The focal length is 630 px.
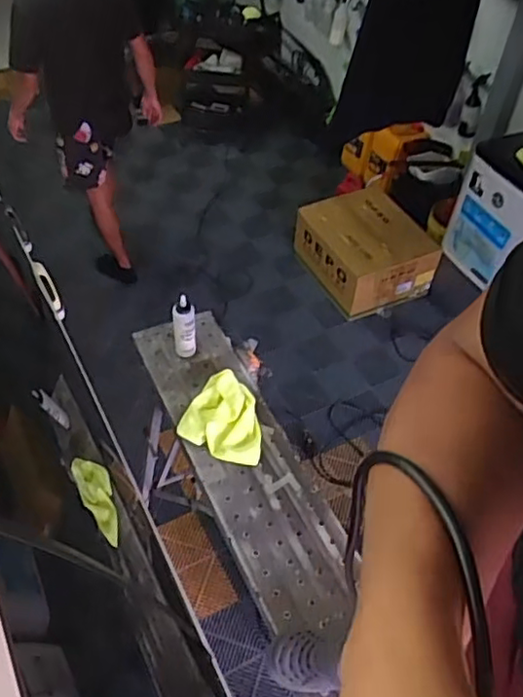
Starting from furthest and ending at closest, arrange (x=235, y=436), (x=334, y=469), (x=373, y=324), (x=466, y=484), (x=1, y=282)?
(x=373, y=324) > (x=334, y=469) > (x=1, y=282) > (x=235, y=436) > (x=466, y=484)

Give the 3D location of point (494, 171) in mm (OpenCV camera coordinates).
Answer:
(838, -637, 2337)

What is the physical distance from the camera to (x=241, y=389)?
5.095 feet

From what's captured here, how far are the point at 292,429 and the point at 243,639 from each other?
32.86 inches

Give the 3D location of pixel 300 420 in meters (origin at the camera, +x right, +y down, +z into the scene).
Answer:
(0.157, 0.290, 2.550)

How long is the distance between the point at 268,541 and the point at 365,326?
1.587 metres

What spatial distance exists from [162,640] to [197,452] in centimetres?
49.0

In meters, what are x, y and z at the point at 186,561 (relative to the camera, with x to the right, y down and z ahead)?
(-0.265, 0.754, 2.202)

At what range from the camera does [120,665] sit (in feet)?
3.387

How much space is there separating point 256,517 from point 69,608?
0.472m

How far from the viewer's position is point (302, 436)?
2.542 meters

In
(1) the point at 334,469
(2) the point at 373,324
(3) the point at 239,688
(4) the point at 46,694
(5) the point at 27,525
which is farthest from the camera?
(2) the point at 373,324

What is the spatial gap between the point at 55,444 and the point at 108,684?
49.2 centimetres

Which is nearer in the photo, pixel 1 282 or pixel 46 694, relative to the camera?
pixel 46 694

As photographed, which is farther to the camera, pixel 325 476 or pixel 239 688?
pixel 325 476

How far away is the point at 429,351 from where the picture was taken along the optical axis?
1.260 feet

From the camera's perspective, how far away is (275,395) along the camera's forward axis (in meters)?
2.536

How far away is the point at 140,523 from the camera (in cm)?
130.1

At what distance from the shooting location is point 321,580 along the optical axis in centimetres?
133.5

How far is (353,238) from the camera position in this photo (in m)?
2.711

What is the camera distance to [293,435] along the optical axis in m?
2.536

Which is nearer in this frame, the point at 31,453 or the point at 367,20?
the point at 31,453

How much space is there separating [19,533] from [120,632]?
10.21 inches
